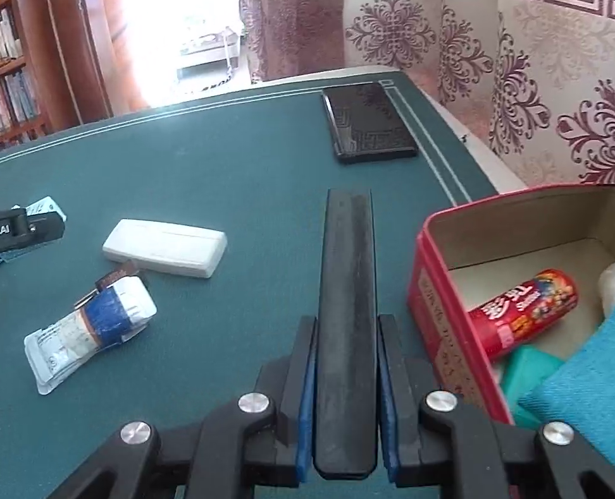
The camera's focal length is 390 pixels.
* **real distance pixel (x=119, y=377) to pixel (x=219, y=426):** 187 mm
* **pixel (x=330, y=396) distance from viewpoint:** 93 mm
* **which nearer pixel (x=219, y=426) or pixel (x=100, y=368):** Pixel (x=219, y=426)
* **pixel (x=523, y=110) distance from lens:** 277 mm
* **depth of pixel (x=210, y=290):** 263 mm
